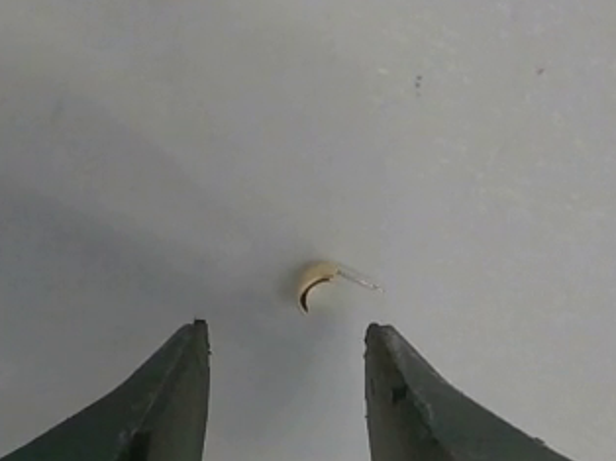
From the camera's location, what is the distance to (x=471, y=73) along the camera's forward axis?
157 mm

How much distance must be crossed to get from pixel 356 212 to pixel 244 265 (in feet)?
0.087

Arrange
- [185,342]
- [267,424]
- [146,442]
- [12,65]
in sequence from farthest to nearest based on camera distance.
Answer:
1. [267,424]
2. [12,65]
3. [185,342]
4. [146,442]

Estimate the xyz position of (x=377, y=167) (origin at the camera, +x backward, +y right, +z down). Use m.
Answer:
(-0.162, 0.014, -0.013)

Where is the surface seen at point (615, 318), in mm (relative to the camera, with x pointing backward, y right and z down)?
(-175, 70, 20)

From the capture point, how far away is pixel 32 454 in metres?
0.084

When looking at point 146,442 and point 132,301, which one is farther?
point 132,301

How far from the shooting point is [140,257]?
0.535 ft

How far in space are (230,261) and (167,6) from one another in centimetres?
5.4

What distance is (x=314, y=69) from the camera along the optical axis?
0.155 m

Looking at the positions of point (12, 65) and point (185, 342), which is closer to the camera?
point (185, 342)

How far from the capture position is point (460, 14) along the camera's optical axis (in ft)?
0.506

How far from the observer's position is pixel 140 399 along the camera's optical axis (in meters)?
0.101

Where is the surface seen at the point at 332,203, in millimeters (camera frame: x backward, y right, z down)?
(-163, 5, -6)

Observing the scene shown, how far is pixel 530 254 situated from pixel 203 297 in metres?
0.072

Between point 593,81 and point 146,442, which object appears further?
point 593,81

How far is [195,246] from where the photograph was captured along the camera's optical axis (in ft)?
0.536

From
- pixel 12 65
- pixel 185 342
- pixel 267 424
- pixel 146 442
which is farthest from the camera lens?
pixel 267 424

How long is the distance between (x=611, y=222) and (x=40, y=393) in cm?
13.2

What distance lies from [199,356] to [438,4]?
3.27 inches

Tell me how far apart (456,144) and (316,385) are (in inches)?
2.45

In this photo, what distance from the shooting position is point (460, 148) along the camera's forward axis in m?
0.162

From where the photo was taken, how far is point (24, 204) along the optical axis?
158 mm
